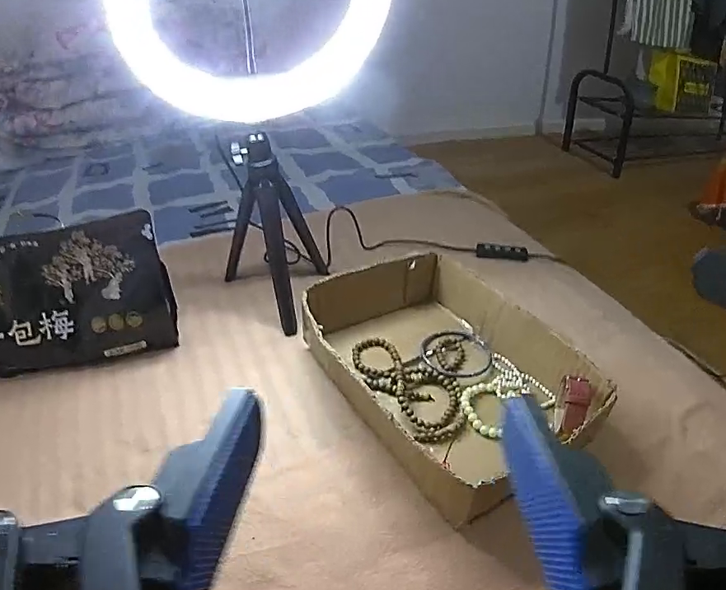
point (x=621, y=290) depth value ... 117.1 cm
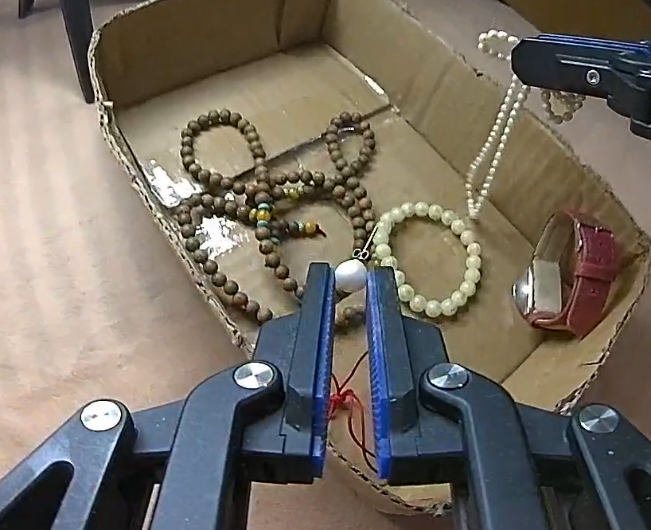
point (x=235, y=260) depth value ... 22.7 cm
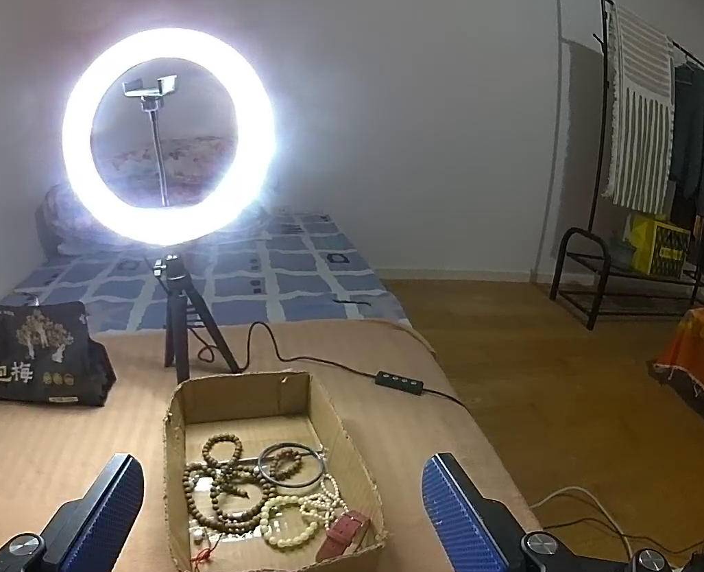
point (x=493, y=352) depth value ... 141.8 cm
